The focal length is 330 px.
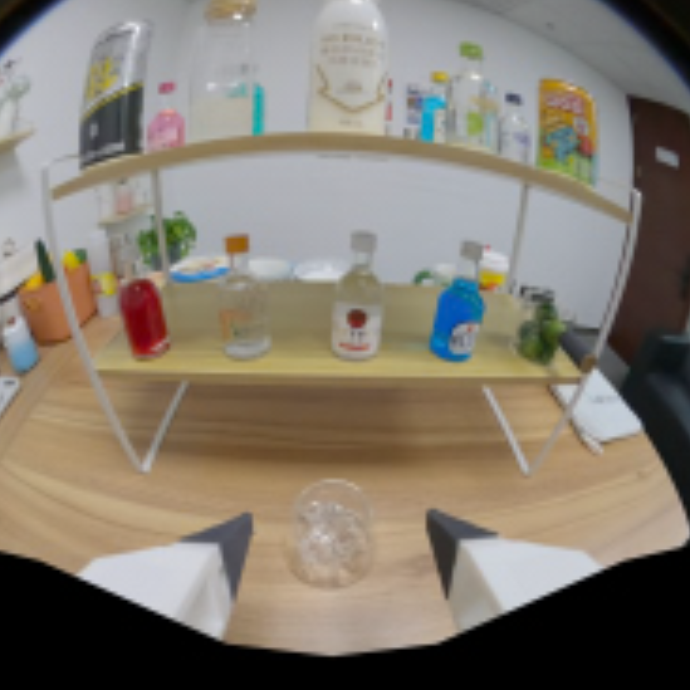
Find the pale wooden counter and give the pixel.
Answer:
[137, 473]

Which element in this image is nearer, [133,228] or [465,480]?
[465,480]

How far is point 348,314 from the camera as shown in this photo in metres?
0.242

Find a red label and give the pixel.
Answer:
(360,303)

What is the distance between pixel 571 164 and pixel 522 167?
0.058m

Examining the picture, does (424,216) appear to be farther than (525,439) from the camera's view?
Yes

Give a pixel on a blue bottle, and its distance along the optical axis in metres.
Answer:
[458, 314], 0.251 metres

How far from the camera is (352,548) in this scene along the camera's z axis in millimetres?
214

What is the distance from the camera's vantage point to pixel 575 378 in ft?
0.869

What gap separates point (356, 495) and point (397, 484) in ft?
0.350

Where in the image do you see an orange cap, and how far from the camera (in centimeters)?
(235, 243), 22.0 centimeters

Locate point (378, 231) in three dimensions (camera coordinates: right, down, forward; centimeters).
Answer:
(21.6, -71.1, 197.9)

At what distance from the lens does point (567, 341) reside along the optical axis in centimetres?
23.4

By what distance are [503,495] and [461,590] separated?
307 mm

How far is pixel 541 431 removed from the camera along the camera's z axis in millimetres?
417

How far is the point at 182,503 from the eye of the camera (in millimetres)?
297

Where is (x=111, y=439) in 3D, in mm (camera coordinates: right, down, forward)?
(-322, 127, 357)

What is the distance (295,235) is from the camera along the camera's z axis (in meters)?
1.966

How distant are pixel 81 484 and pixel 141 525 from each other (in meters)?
0.118

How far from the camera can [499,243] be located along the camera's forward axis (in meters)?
2.018

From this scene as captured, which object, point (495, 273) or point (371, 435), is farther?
point (495, 273)

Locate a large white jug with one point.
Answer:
[348,58]
